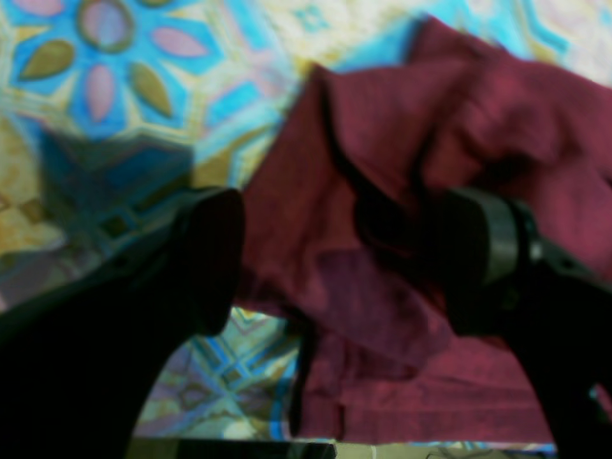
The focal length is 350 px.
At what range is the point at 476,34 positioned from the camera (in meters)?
0.13

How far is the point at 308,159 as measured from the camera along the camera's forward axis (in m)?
0.12

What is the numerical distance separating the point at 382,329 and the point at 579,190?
0.09m

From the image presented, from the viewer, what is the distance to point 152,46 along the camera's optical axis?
12.3 cm

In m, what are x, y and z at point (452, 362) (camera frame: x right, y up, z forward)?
(0.052, -0.048, 0.117)

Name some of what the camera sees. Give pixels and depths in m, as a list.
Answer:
- pastel tile-patterned counter [97, 96]: 0.125 m
- plain dark maroon knit t-shirt [512, 159]: 0.111 m

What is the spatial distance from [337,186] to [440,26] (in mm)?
76

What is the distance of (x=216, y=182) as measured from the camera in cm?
13.4

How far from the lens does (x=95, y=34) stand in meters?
0.12

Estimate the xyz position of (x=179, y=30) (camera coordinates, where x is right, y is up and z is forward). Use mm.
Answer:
(-41, 66, 122)

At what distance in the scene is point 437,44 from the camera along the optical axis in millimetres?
126

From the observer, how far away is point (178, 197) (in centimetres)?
13.3

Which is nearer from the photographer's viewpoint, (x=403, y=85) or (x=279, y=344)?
(x=403, y=85)

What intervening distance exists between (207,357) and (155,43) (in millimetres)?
118

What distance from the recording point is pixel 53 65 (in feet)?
0.40

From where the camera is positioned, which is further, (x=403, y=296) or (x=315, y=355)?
(x=315, y=355)

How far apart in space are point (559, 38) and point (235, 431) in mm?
221

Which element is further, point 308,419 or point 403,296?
point 308,419
